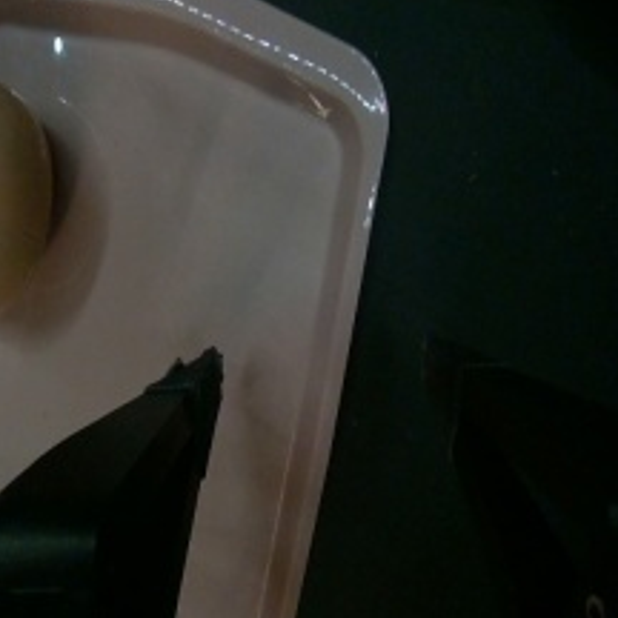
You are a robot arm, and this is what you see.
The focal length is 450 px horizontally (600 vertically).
How far apart, point to point, are the point at (430, 307) and the point at (224, 542) (mm)? Return JSON. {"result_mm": 107}
please estimate depth for the point at (241, 462)
(Unit: mm) Return JSON. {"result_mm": 174}
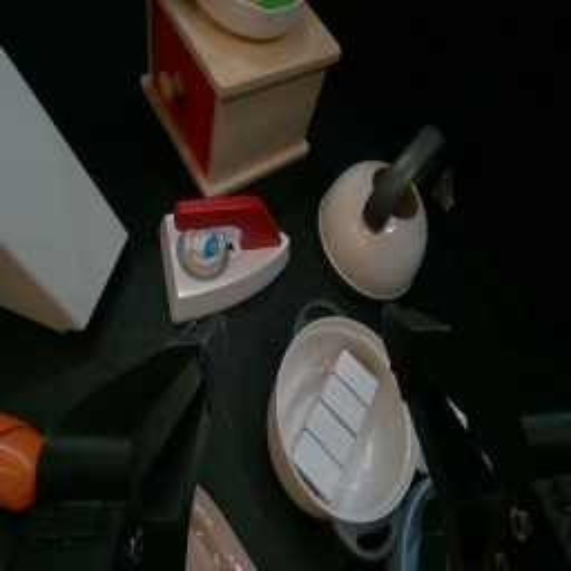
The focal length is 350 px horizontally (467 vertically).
How far apart, point to point, are the point at (181, 480) and the point at (208, 74) (mm)? Return JSON. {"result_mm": 261}
please estimate depth for the point at (45, 328)
(Unit: mm) Return JSON. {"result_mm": 272}
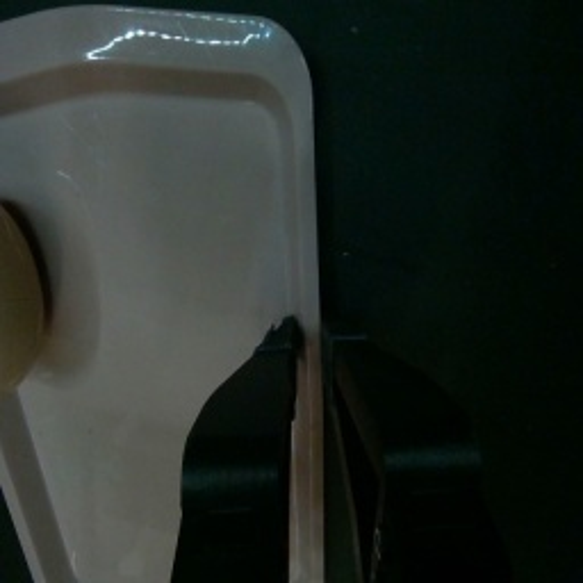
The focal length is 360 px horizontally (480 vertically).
How far apart, point to point, are the point at (360, 64) and the point at (146, 53) (mm)? Return JSON. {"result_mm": 72}
please estimate depth for the point at (383, 370)
(Unit: mm) Return JSON. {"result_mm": 96}
